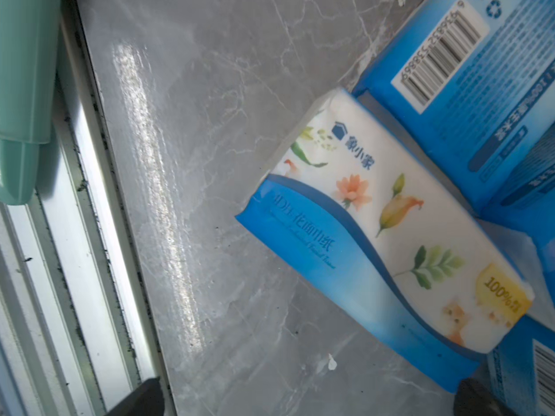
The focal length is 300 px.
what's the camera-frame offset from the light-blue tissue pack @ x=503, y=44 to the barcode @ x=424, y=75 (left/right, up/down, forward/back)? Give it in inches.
1.5 inches to the left; 0.6 inches down; 0.1 inches back
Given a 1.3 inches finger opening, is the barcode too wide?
no
